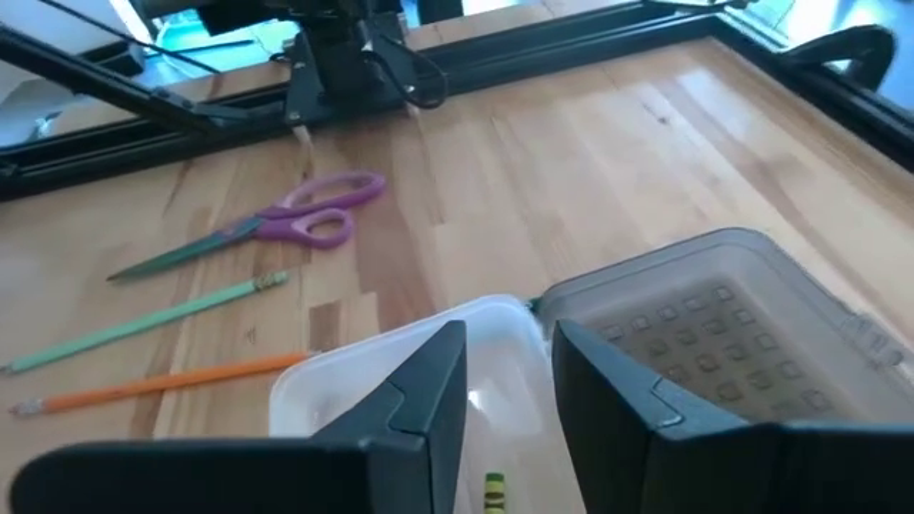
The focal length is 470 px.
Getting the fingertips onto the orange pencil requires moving 25.5 cm left, 12.3 cm down and 12.9 cm forward.
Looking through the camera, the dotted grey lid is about 25.6 cm away.
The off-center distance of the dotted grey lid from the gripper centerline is 12.7 cm right.
